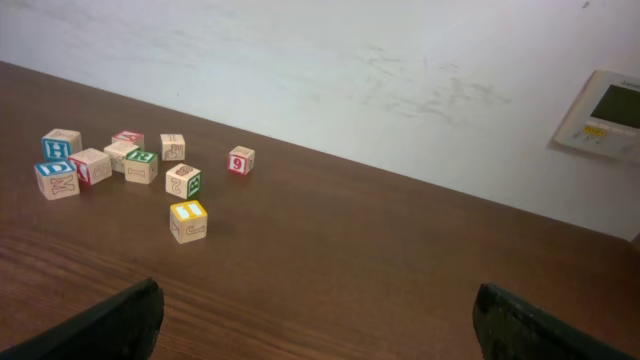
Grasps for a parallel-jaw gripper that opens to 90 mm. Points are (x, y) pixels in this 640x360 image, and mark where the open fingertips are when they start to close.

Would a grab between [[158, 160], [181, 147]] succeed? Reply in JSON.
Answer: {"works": true}

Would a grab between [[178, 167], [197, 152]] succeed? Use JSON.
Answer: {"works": false, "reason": "slips"}

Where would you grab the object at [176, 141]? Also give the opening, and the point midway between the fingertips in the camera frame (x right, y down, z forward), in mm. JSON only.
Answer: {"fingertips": [[152, 153], [190, 153]], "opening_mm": 52, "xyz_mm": [-216, -38, 482]}

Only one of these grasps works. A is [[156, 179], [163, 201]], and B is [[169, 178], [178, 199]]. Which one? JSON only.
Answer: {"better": "B", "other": "slips"}

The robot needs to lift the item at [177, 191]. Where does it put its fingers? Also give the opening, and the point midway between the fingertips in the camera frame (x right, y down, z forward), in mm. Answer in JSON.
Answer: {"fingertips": [[173, 204], [208, 179]], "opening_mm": 73, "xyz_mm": [-160, 15, 413]}

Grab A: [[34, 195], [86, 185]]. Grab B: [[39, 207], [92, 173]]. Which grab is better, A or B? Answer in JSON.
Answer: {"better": "A", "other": "blocked"}

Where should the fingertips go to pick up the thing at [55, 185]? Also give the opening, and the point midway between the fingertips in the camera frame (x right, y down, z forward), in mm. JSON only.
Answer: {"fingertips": [[29, 182], [88, 189]], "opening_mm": 58, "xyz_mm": [-290, 8, 362]}

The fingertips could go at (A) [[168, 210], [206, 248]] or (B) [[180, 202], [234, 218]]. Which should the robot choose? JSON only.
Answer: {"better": "A", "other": "misses"}

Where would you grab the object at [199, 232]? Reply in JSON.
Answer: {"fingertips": [[162, 234], [210, 222]]}

